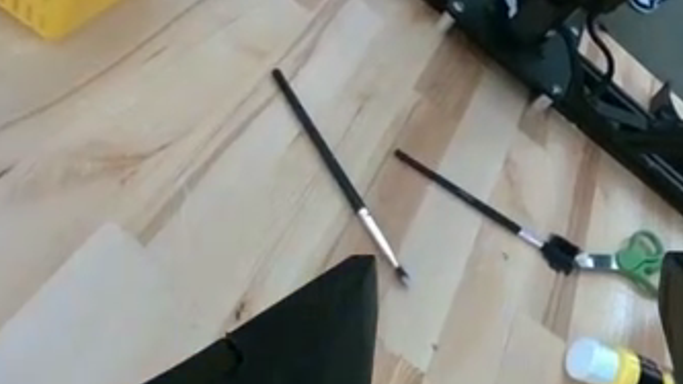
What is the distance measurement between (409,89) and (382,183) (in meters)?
0.094

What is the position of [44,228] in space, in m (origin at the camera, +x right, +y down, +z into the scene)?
(-0.126, 0.016, 0.316)

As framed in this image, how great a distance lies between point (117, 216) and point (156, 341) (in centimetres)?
6.3

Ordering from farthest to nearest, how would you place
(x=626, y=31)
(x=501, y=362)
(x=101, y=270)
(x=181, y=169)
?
(x=626, y=31) → (x=501, y=362) → (x=181, y=169) → (x=101, y=270)

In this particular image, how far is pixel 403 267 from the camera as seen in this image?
395 millimetres

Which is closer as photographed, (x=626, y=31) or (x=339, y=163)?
(x=339, y=163)

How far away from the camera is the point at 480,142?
0.488m

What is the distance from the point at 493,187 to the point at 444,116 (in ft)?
0.212

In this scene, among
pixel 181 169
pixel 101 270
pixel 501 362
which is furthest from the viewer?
pixel 501 362

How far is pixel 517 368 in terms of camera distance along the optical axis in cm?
39.6

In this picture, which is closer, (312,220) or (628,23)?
(312,220)

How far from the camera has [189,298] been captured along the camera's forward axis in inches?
12.96

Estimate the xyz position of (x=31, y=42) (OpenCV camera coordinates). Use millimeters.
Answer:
(-151, -75, 361)

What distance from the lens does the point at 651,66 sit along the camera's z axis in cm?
261.1

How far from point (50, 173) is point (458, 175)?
247 millimetres

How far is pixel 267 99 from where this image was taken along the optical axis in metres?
0.413

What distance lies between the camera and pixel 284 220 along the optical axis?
375mm

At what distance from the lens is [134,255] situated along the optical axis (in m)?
0.328

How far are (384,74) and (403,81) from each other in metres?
0.015

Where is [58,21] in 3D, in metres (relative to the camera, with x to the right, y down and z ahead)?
(-0.133, -0.082, 0.346)

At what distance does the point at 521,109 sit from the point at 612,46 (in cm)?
22.4

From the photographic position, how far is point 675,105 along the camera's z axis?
65.9 centimetres

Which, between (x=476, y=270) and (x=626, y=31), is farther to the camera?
(x=626, y=31)
